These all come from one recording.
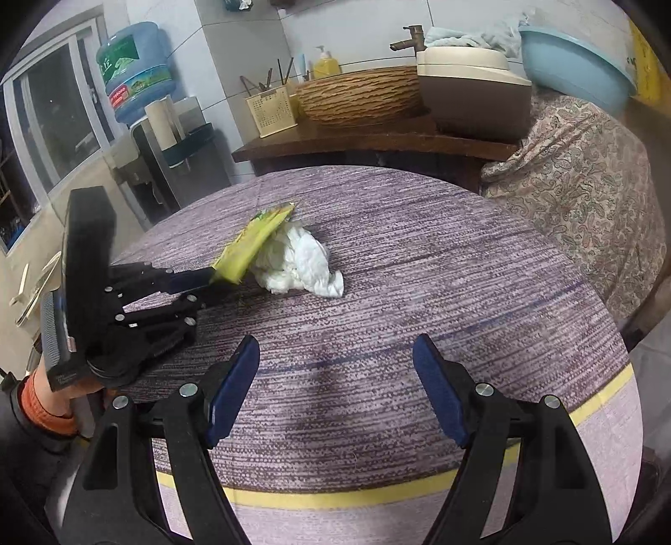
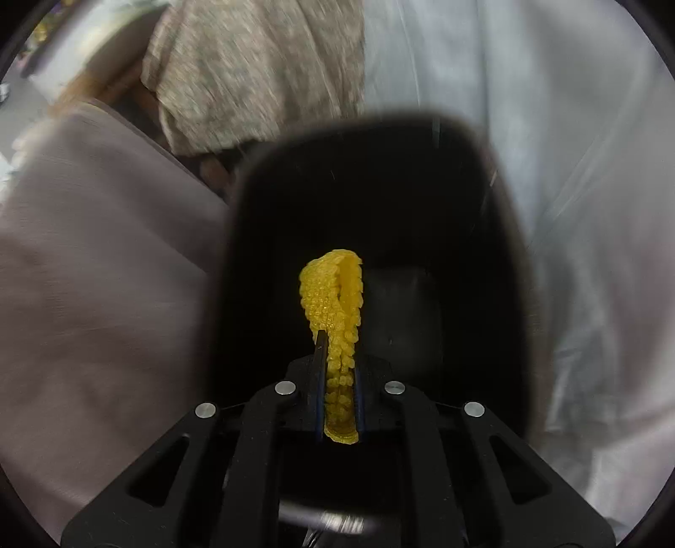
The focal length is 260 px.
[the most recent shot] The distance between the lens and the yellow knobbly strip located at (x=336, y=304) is 0.12 m.
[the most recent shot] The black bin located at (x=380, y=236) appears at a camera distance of 0.31 m.
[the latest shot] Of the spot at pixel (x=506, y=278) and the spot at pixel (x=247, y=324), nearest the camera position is the spot at pixel (x=506, y=278).
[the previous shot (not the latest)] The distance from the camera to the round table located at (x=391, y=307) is 0.18 m.
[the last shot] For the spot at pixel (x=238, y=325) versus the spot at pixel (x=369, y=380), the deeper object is the spot at pixel (x=238, y=325).
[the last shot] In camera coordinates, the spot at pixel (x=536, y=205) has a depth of 0.13 m.
